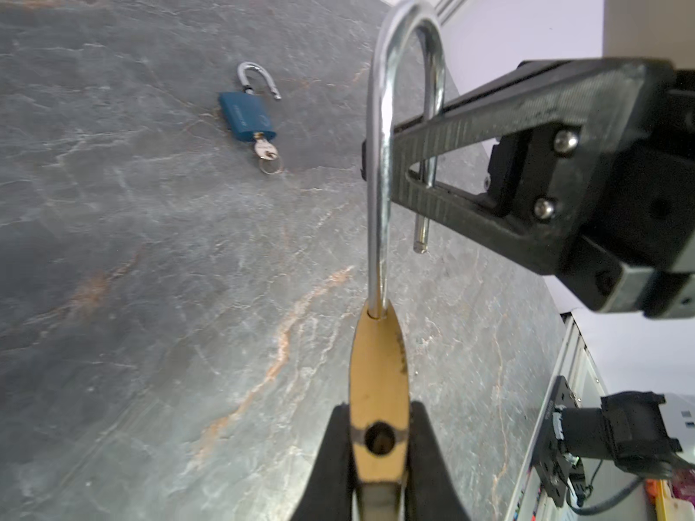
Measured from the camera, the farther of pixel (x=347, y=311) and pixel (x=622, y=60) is pixel (x=347, y=311).
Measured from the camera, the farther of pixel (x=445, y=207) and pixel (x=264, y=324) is pixel (x=264, y=324).
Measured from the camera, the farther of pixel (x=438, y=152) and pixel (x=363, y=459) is pixel (x=438, y=152).
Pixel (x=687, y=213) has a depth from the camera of 7 cm.
